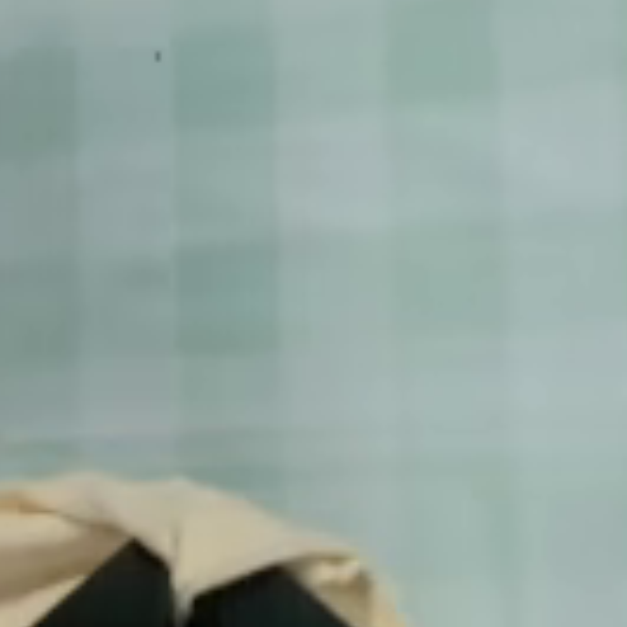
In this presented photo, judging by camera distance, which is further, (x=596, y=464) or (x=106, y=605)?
(x=596, y=464)

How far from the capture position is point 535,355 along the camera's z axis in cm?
37.4

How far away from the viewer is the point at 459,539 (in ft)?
1.215

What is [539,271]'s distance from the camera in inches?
14.82

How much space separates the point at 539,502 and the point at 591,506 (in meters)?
0.016

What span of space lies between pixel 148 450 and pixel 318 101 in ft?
0.464

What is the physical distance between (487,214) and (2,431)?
7.69 inches

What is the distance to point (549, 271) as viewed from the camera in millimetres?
376

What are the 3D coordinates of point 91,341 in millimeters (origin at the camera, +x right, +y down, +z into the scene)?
(-83, 11, 400)

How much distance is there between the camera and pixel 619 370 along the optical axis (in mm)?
369

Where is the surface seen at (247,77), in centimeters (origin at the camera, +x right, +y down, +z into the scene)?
(-2.5, -8.7, 40.2)

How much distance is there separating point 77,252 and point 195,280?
0.049 meters

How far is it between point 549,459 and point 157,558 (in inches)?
8.90

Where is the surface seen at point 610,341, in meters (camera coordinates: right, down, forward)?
(0.096, 0.009, 0.370)

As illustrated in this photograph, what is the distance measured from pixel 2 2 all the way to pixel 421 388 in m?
0.226

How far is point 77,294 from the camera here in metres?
0.403

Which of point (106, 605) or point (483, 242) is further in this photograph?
point (483, 242)

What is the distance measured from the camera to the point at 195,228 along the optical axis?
0.399 meters

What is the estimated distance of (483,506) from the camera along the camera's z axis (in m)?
0.371

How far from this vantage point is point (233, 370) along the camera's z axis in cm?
39.0
